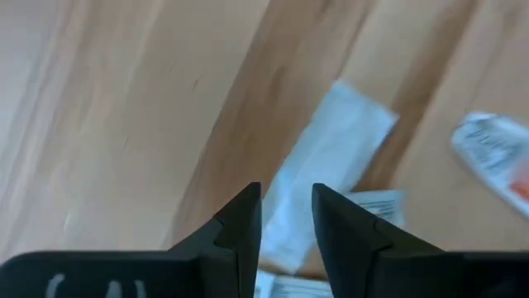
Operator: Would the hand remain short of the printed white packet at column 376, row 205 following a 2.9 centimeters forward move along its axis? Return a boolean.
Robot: false
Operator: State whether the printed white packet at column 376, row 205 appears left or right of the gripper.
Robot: right
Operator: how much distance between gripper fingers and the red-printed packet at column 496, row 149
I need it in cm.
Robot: ~10.1 centimeters
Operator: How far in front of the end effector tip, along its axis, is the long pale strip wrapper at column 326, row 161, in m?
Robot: ~0.019 meters
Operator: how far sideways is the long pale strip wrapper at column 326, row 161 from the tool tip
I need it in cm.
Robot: right: 1.7 centimeters
